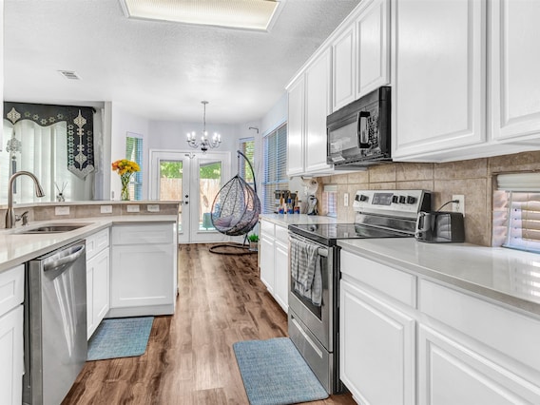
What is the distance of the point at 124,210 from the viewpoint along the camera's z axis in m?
3.52

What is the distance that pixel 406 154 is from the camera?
177 centimetres

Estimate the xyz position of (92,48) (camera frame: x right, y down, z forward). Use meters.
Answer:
(-1.77, -1.54, 3.29)

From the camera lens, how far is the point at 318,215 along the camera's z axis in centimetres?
380

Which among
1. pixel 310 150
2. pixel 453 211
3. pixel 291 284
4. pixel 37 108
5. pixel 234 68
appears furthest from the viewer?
pixel 37 108

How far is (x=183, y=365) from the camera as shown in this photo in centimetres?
216

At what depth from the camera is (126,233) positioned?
2.87m

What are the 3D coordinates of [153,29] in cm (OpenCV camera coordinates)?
(-103, -153, 293)

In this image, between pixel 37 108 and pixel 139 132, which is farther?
pixel 139 132

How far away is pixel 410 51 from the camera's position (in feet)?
5.60

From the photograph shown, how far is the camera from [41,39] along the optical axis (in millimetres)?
3077

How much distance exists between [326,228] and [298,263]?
31 centimetres

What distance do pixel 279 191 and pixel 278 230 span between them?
77.1 inches

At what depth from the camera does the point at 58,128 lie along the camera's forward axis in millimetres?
5371

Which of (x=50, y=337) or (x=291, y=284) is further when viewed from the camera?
(x=291, y=284)

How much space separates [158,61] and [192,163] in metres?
3.59

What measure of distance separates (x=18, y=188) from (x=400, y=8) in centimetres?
571

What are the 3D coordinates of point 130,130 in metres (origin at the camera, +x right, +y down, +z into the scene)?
(-2.60, -1.34, 6.18)

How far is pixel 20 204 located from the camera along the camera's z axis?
8.82 feet

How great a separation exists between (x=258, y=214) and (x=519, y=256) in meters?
4.49

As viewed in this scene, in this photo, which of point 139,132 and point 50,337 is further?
point 139,132

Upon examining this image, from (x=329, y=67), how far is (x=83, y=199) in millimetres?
4762

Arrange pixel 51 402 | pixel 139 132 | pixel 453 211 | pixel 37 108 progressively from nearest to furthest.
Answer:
pixel 51 402 < pixel 453 211 < pixel 37 108 < pixel 139 132
